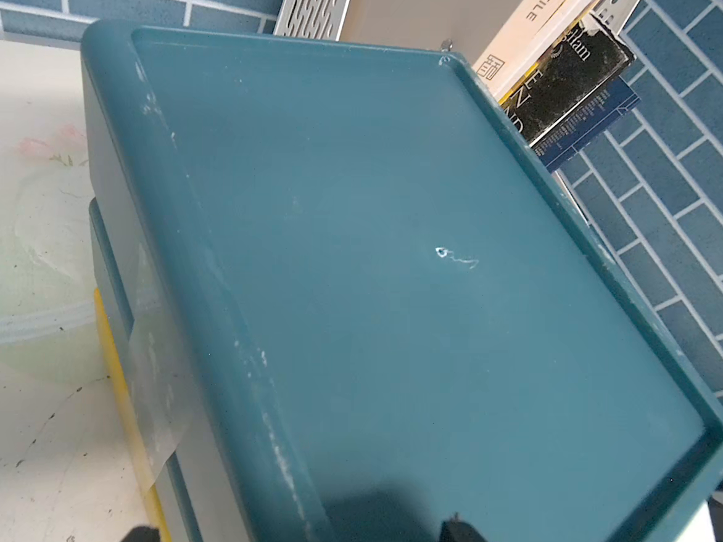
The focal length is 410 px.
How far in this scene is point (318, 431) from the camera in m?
0.094

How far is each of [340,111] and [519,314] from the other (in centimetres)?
9.4

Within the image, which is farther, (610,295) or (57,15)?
(57,15)

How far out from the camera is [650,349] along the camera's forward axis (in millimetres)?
178

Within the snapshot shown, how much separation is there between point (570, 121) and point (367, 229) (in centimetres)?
47.5

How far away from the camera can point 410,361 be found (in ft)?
0.388

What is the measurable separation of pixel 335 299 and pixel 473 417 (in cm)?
4.9

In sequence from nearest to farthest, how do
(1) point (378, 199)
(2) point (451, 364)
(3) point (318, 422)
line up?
(3) point (318, 422) < (2) point (451, 364) < (1) point (378, 199)

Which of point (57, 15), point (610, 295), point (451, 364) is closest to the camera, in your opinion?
point (451, 364)

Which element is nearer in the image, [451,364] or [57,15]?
[451,364]

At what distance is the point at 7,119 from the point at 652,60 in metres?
0.801

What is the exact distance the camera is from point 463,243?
0.515ft

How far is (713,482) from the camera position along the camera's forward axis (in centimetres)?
15.1

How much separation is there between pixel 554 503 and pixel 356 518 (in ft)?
0.200

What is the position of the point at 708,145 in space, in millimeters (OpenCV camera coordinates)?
(445, -151, 630)

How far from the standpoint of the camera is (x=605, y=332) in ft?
0.559

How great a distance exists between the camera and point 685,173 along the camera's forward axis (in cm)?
65.0

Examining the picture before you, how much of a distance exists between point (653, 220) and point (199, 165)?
73.2 centimetres

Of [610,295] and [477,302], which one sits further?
[610,295]

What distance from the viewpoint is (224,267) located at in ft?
0.337

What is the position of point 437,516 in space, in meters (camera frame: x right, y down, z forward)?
(0.017, 0.054, 0.098)

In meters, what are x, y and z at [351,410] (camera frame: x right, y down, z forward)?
(-0.003, 0.033, 0.101)

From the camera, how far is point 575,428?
0.450ft
